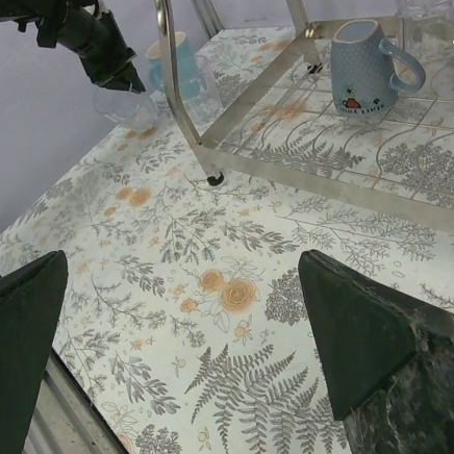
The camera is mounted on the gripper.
[request] Would moving the gripper right in the camera's view bring it closer to the grey-blue cup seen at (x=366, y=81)?
[reply] Yes.
[request] Would a person facing the camera need to reach to their right to get the grey-blue cup?
[reply] No.
